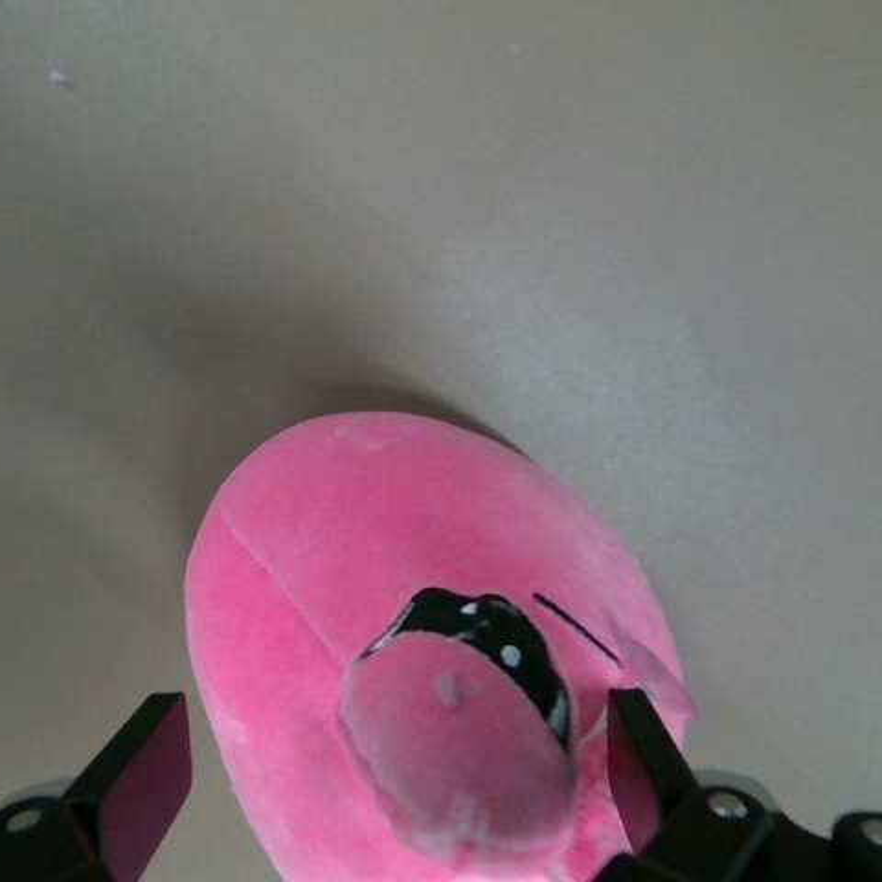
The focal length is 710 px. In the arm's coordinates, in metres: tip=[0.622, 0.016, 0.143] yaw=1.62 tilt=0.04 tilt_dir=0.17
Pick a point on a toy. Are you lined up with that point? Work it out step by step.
Toy: pixel (405, 625)
Where the gripper would land: (399, 698)
Gap right in the picture: about 0.001 m
Gap up in the picture: about 0.009 m
Picture right, in the arm's axes = (cos(yaw), sin(yaw)) = (cos(1.62), sin(1.62)) = (-0.049, 0.999)
Picture up, in the arm's axes = (-sin(yaw), cos(yaw)) = (-0.999, -0.049)
Move = gap right * picture right + gap up * picture up = 0.001 * (-0.049, 0.999) + 0.009 * (-0.999, -0.049) = (-0.009, 0.001) m
New position = tip + move = (0.622, 0.016) + (-0.009, 0.001) = (0.613, 0.017) m
Distance to move = sqrt((-0.009)^2 + 0.001^2) = 0.009 m
Lined up (within 0.02 m)? 0.009 < 0.02, so yes
